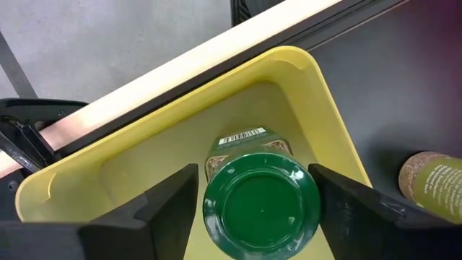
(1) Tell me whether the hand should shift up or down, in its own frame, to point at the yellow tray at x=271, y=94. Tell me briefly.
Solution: The gripper should go up.
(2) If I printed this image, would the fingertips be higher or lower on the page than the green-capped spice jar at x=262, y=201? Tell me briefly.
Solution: In the image, the fingertips appear higher than the green-capped spice jar at x=262, y=201.
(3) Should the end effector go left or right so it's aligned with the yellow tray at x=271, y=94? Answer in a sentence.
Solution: To grasp the yellow tray, the jaws have to slide right.
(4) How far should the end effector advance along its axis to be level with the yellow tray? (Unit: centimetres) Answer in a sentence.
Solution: For the fingertips to be even with the yellow tray, the arm must advance 8.2 cm.
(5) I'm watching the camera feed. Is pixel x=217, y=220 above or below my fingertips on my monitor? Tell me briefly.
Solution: In the picture, pixel x=217, y=220 is below the fingertips.
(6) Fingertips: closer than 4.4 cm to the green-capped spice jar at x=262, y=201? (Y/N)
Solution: Y.
